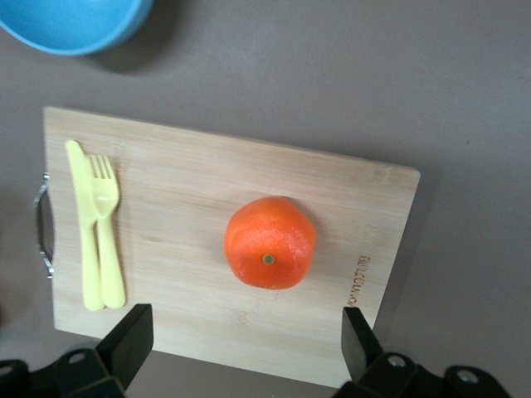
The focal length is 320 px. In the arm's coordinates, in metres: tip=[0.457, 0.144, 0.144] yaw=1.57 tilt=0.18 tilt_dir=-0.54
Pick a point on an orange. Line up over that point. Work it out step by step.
Orange: at (270, 236)
Where the gripper would land: (264, 257)
Gap right in the image ≈ 0.005 m
Gap up in the image ≈ 0.016 m
Image right, in the arm's axes = (cos(yaw), sin(yaw)) = (cos(1.57), sin(1.57)) = (0.001, 1.000)
Image up, in the arm's axes = (-sin(yaw), cos(yaw)) = (-1.000, 0.001)
Move = gap right × image right + gap up × image up = 0.005 × (0.001, 1.000) + 0.016 × (-1.000, 0.001) = (-0.016, 0.005) m
Target = tip + move = (0.457, 0.144) + (-0.016, 0.005) = (0.441, 0.149) m
Length of the move = √((-0.016)² + 0.005²) = 0.017 m
Lined up before the move (within 0.02 m)? 0.017 < 0.02, so yes
